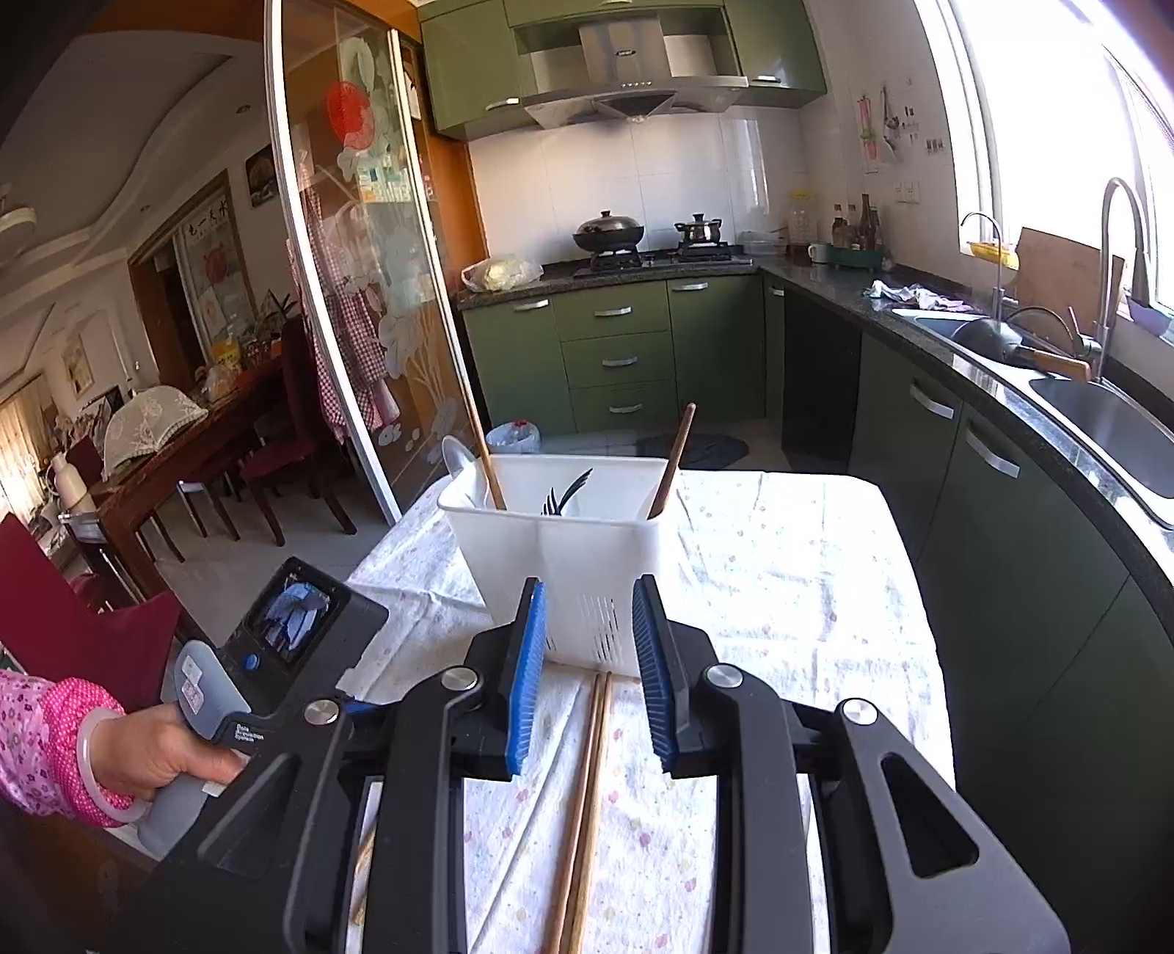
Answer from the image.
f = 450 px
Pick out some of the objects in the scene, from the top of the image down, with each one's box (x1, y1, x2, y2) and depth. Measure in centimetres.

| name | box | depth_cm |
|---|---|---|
| steel cooking pot | [573, 211, 644, 253] | 171.4 |
| steel cooking pot | [675, 214, 722, 244] | 174.3 |
| red chair | [240, 319, 357, 546] | 167.7 |
| red chair | [177, 432, 258, 542] | 198.7 |
| white plastic basket | [438, 455, 676, 677] | 25.3 |

